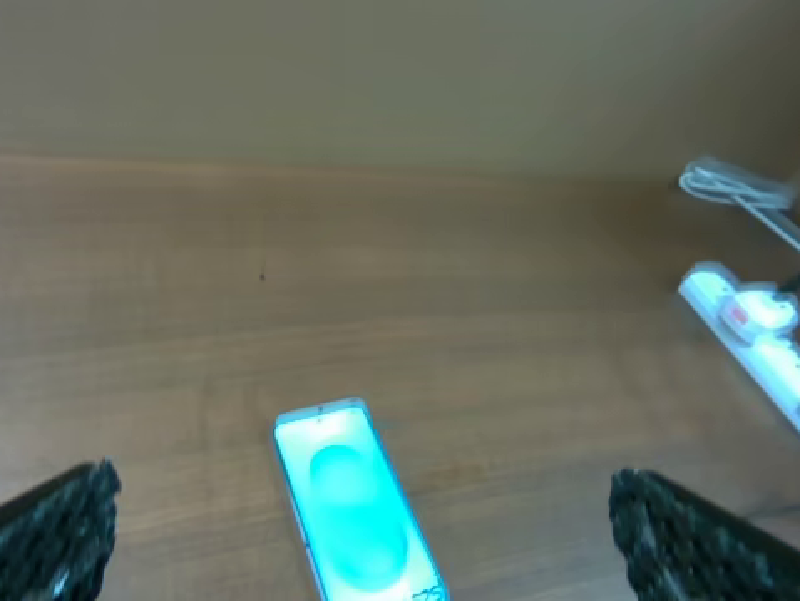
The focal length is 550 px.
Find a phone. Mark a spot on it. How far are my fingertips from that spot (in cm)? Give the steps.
Where the fingertips would meet: pixel (369, 494), depth ≈ 9.5 cm
Phone: pixel (367, 549), depth ≈ 32.5 cm
Ahead = object depth − fingertip depth = 32.5 − 9.5 = 23.0 cm
Right of the fingertips ≈ -0.4 cm
Down from the fingertips ≈ 11.5 cm
Straight-line distance = √(ahead² + right² + down²) = √(23.0² + (-0.4)² + 11.5²) = 25.7 cm
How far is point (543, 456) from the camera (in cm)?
41.2
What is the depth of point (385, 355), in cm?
44.4
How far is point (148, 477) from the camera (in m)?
0.330
